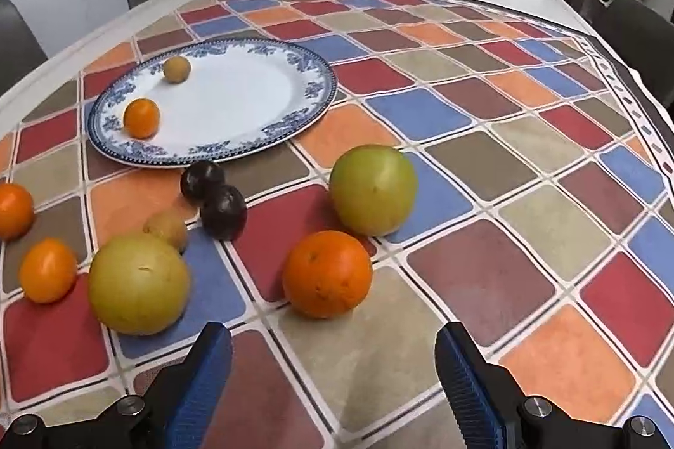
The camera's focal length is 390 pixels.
If the picture stays fixed, which way must the frame move to put the yellow pear in the centre, right or left? Answer in JSON.
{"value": "left"}
If the photo were rotated 180 degrees, which side of the green apple would the yellow pear be on, right or left? Answer in JSON.
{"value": "right"}
